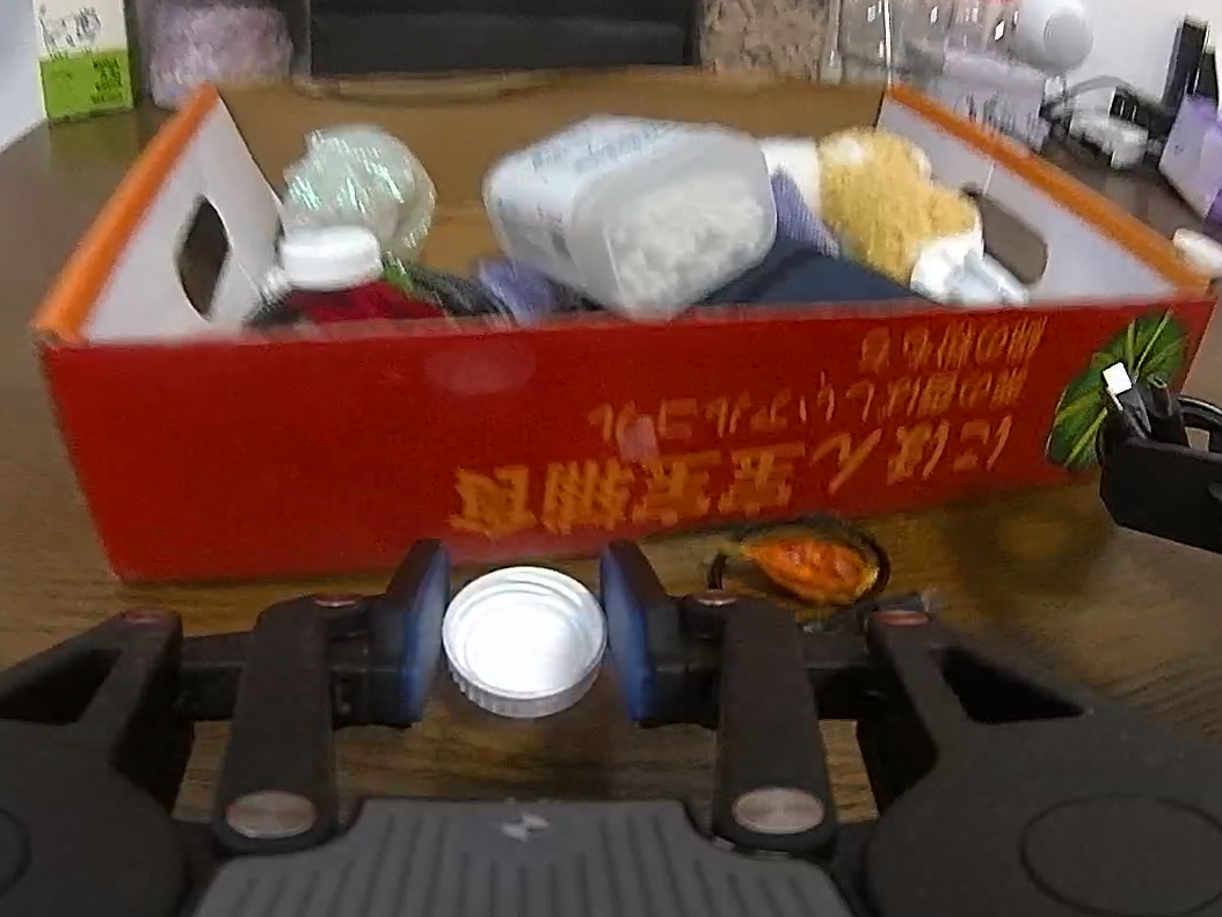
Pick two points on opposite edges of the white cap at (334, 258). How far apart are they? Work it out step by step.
True span ≈ 3.1 cm
Opposite edges: (278, 263), (381, 254)
Apparent span = √((381 - 278)² + (263 - 254)²) = 103 px
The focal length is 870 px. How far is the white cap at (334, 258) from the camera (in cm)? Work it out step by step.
Depth = focal length × true span / apparent span = 870 × 3.1 / 103 = 26.2 cm
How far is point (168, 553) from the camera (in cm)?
19.4
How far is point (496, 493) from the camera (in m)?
0.197
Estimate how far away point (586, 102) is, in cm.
38.6
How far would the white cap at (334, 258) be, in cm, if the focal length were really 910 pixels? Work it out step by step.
Depth = focal length × true span / apparent span = 910 × 3.1 / 103 = 27.4 cm
